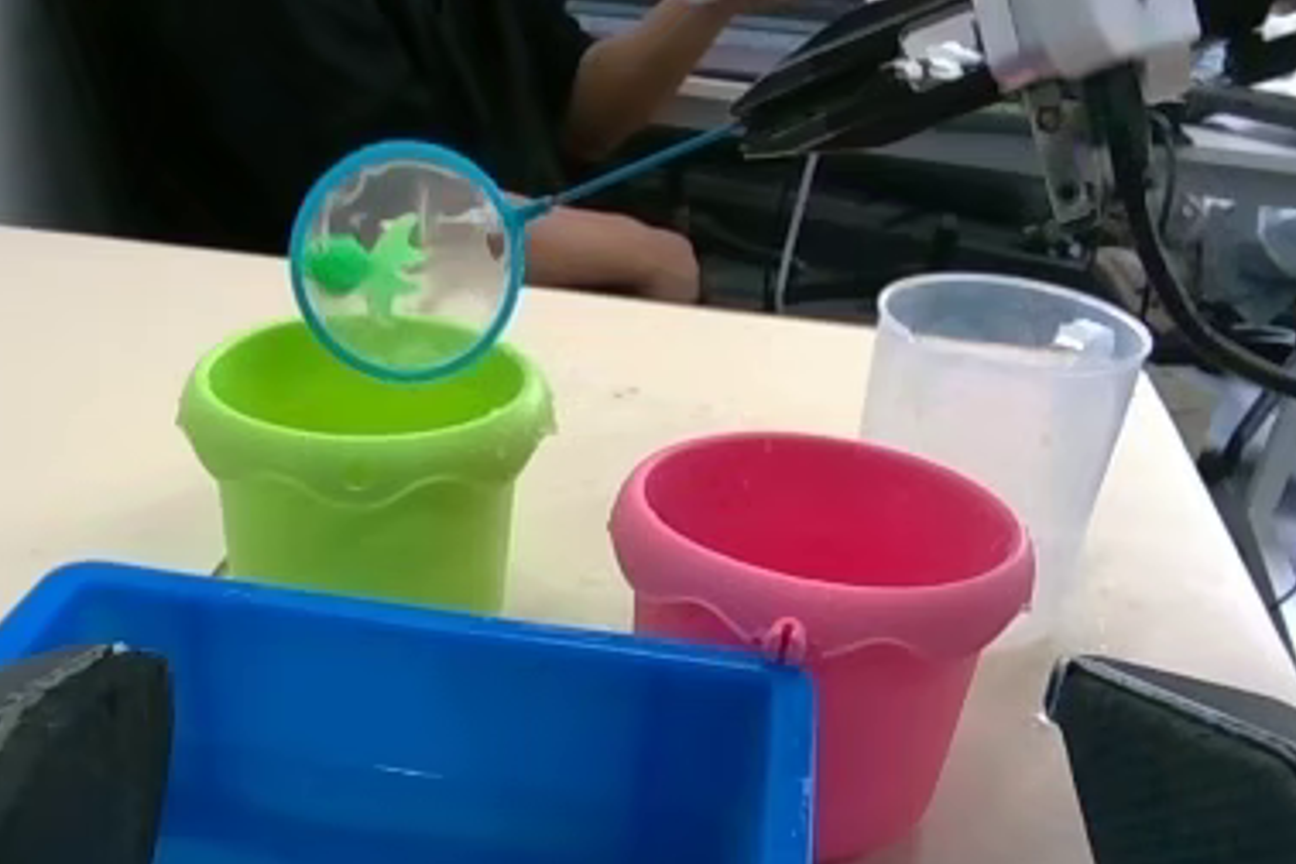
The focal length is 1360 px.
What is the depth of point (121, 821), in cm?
8.6
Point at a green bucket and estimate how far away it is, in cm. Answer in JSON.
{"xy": [361, 481], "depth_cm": 36.6}
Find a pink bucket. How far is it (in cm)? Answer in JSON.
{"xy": [872, 601], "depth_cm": 31.6}
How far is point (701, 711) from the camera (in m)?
0.32
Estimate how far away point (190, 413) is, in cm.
38.6
